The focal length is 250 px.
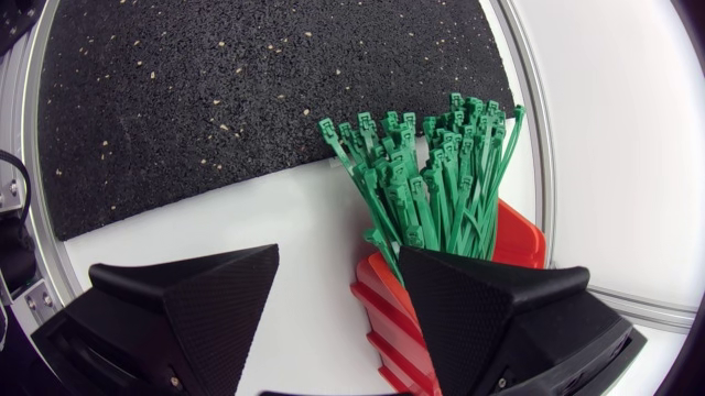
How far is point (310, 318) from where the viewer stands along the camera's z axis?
0.209 meters

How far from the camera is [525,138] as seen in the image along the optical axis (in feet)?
1.163

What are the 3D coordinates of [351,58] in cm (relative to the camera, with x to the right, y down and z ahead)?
(0.9, -11.2, 20.1)

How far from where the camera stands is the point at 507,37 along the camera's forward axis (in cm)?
33.2

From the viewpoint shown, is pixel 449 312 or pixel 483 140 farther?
pixel 483 140

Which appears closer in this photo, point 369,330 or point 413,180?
point 413,180

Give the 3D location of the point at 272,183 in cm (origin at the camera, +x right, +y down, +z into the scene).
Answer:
(-5.3, -0.2, 18.8)

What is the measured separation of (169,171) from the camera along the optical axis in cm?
15.0

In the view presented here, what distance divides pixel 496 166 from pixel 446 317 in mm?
134

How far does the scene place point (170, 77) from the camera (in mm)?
144

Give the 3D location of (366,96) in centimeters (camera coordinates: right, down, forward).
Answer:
(2.1, -7.8, 20.8)

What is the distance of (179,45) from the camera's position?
0.468 feet

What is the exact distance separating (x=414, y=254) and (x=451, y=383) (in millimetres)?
58

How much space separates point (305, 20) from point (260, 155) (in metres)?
0.125

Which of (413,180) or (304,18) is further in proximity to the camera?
(304,18)

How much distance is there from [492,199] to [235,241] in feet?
0.666

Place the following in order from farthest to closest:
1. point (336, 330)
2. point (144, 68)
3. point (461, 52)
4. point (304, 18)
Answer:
1. point (461, 52)
2. point (336, 330)
3. point (304, 18)
4. point (144, 68)

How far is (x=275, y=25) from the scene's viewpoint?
17.3 centimetres

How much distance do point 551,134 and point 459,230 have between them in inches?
15.30

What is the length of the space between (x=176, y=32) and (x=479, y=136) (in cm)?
24.5

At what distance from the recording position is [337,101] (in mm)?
198

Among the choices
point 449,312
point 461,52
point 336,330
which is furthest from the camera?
point 461,52

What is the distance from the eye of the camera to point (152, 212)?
151mm
